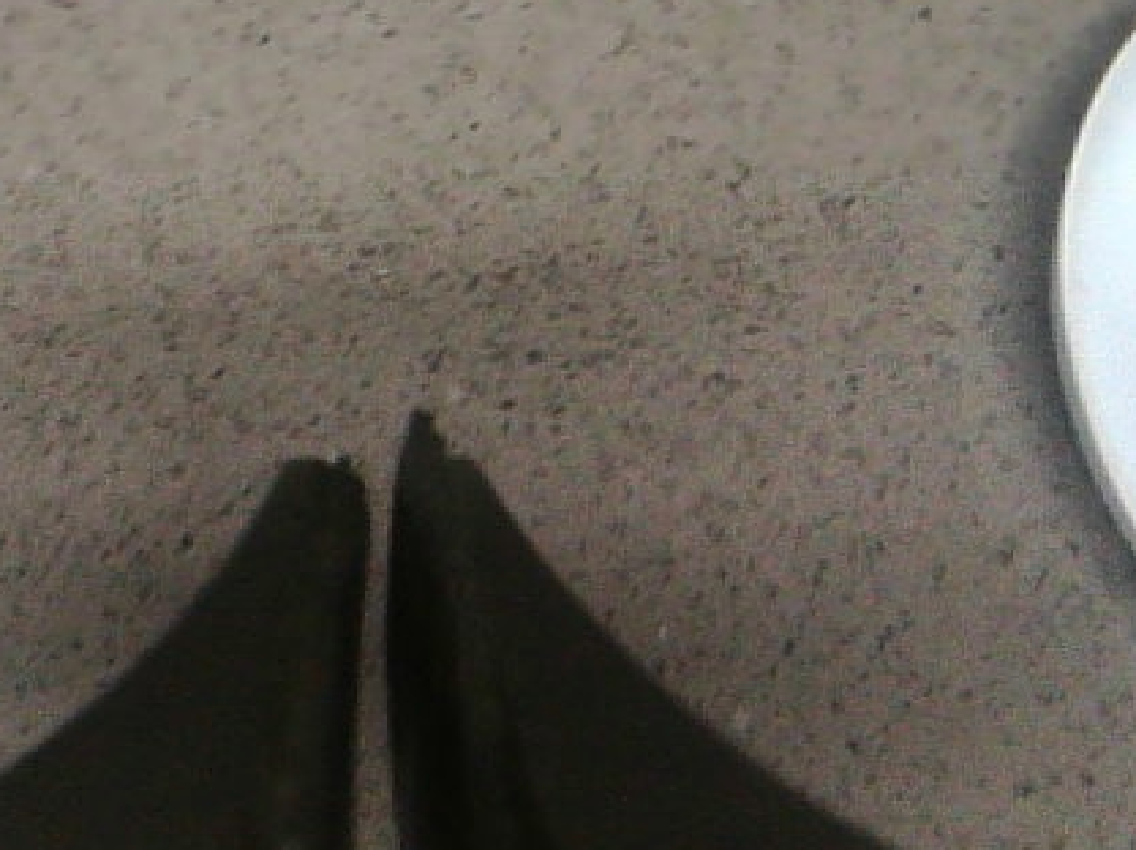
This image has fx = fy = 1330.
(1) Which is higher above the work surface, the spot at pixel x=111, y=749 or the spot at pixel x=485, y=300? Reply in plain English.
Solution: The spot at pixel x=111, y=749 is higher.
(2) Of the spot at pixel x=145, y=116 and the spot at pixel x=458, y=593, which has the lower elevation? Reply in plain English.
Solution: It's the spot at pixel x=145, y=116.
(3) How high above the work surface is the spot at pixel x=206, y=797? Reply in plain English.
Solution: It's 17.7 centimetres up.
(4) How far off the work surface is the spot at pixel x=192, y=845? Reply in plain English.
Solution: It's 18.1 centimetres up.
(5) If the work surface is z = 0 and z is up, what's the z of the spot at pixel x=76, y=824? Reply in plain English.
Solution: It's 17.9 centimetres up.
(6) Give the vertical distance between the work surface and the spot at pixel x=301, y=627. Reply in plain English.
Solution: Its height is 15.8 centimetres.
